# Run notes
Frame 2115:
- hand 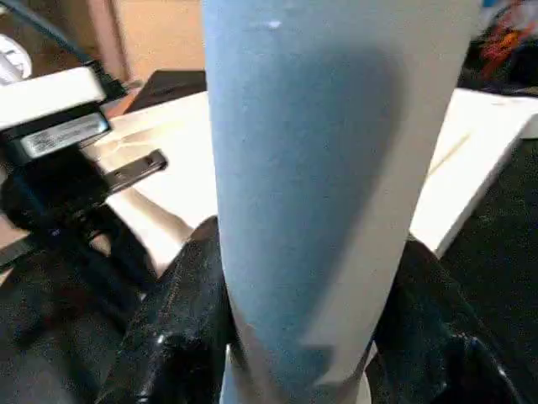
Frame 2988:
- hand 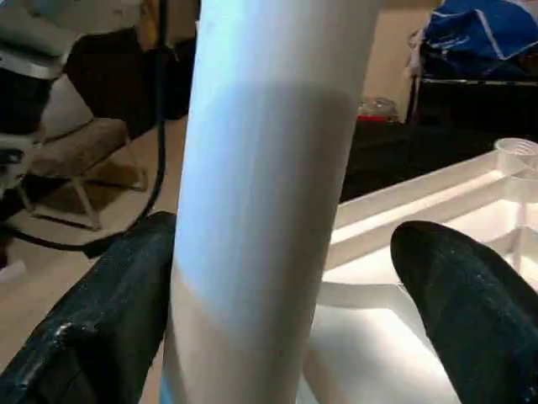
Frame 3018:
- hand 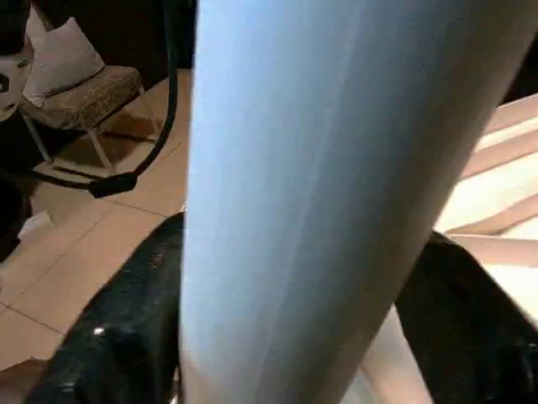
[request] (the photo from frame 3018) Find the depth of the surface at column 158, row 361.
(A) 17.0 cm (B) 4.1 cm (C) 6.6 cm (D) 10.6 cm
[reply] C
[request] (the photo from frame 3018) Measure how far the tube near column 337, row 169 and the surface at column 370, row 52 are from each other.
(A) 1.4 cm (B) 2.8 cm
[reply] A
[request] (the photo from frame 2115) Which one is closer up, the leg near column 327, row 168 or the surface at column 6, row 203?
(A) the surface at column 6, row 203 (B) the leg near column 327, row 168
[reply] B
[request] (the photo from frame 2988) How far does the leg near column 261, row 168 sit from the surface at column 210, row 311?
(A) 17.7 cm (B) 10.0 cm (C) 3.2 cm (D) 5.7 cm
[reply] C
